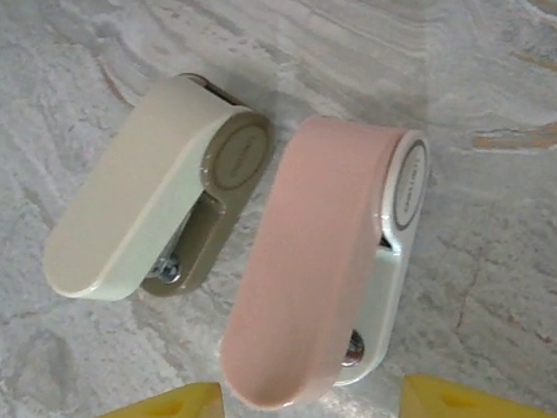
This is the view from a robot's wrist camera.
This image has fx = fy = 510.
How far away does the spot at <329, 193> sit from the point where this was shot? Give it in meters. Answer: It's 0.104 meters away.
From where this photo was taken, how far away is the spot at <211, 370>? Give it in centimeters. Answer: It's roughly 15.6 centimeters from the lens.
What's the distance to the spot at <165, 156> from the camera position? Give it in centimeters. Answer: About 12.5 centimeters.
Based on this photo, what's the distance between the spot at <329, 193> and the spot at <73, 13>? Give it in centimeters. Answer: They're about 14.5 centimeters apart.
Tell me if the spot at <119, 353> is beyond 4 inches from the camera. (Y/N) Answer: Y.
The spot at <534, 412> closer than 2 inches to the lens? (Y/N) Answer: N.
